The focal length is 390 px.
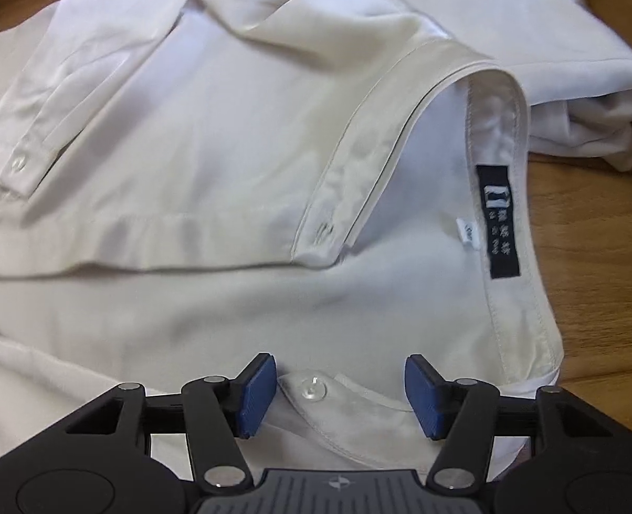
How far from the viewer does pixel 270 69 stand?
0.212 metres

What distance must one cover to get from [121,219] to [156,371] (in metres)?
0.079

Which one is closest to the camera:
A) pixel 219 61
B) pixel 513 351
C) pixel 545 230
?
pixel 513 351

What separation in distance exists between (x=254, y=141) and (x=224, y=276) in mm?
71

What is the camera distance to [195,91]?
20.8cm

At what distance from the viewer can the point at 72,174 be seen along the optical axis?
0.634ft

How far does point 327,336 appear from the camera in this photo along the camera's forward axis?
16.5cm

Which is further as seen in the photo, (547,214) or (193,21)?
(193,21)

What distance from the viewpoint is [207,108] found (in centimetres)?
20.3

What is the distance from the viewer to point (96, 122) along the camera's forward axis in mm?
202

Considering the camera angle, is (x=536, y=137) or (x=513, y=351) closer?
(x=513, y=351)

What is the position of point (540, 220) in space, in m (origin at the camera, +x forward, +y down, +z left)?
(0.187, -0.021, -0.120)

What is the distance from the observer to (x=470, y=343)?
0.529ft

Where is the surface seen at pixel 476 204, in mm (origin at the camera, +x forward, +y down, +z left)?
(177, -26, -77)

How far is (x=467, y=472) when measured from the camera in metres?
0.054

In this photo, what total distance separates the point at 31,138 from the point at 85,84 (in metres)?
0.050

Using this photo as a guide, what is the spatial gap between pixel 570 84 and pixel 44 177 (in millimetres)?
301

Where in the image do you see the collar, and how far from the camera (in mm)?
(405, 90), 159 mm
